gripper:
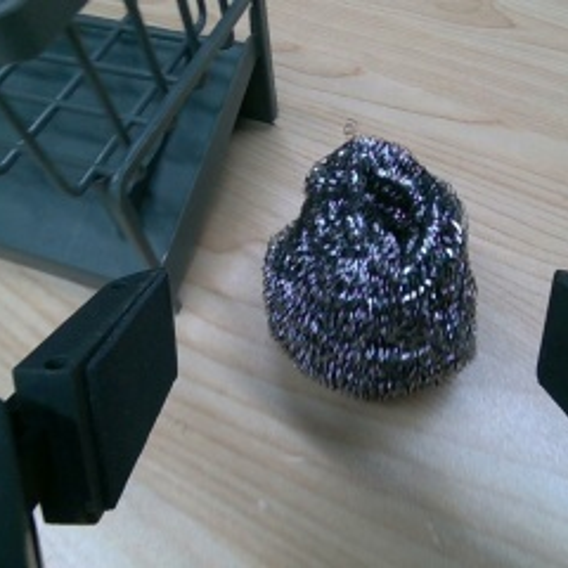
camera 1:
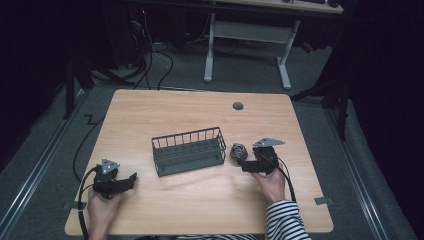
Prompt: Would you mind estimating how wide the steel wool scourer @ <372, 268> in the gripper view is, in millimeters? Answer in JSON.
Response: {"value_mm": 55}

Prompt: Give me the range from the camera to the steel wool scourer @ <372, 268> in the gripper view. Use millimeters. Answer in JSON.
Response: {"value_mm": 126}

